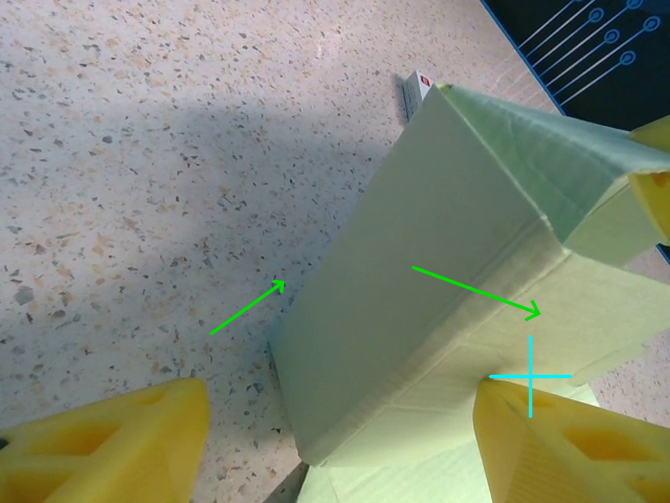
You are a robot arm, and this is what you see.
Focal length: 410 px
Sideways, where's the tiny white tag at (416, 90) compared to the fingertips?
Right: 5.2 cm

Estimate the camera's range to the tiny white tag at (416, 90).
~28.9 cm

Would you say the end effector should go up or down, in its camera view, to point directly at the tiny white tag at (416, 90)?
Up

